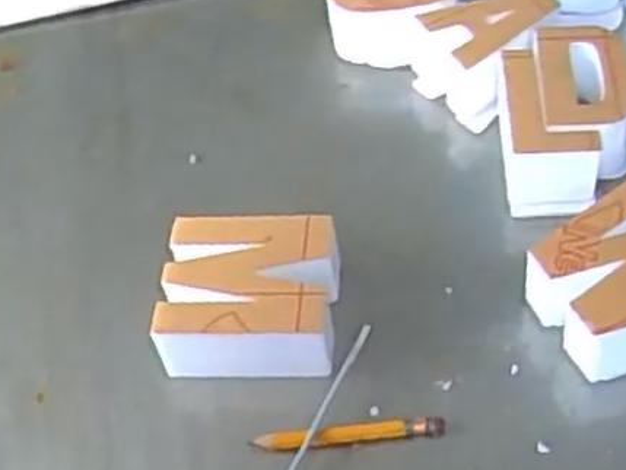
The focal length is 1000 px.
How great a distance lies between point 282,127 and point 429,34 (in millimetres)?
108

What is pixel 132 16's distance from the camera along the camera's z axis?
69.8 centimetres

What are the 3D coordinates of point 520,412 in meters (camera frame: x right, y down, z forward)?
(0.100, 0.086, 0.485)

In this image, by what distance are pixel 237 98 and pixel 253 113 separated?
0.057 feet

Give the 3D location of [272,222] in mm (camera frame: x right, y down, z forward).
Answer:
(-21, -6, 513)

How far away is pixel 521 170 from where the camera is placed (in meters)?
0.534

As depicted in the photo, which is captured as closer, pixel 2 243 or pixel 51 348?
pixel 51 348

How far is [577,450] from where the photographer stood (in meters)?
0.471

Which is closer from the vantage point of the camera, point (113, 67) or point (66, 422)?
point (66, 422)

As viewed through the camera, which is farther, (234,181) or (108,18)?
(108,18)

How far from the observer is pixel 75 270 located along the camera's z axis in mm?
560

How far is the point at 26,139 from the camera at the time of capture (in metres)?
0.635

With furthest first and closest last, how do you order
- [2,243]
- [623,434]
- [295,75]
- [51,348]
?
1. [295,75]
2. [2,243]
3. [51,348]
4. [623,434]

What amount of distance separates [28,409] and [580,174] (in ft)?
1.008

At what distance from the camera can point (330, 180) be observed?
589 millimetres

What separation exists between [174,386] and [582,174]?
0.787ft

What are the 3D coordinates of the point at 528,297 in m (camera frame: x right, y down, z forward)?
(0.109, 0.031, 0.501)

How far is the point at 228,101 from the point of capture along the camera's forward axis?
639 mm

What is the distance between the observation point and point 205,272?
50.1cm

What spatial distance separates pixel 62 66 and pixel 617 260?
1.287ft

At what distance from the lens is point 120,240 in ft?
1.873

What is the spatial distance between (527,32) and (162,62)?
0.796 ft

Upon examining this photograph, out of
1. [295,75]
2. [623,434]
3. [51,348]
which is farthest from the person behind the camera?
[295,75]
